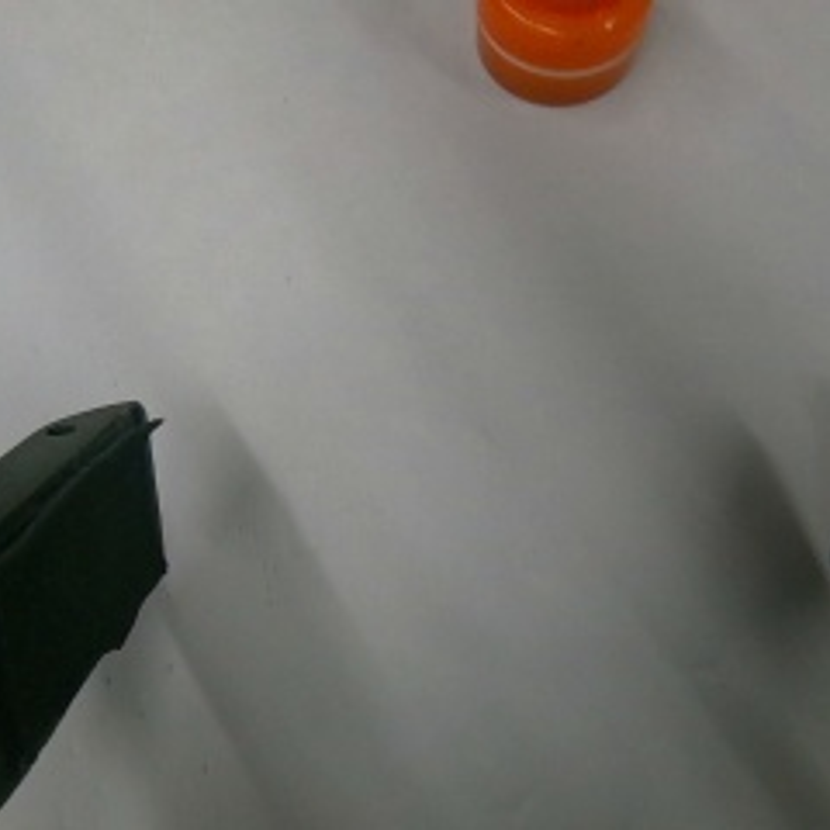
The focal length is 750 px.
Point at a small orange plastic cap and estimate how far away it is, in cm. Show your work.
Position in the image: (561, 43)
Edges: (482, 51), (634, 51)
Size in the image = 634 - 482 = 152 px
Actual size ~ 2.3 cm
Depth = focal length * actual size / size in the image = 750 * 2.3 / 152 = 11.3 cm
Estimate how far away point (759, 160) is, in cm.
11.9
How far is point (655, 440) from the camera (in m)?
0.109
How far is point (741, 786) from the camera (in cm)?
9.9
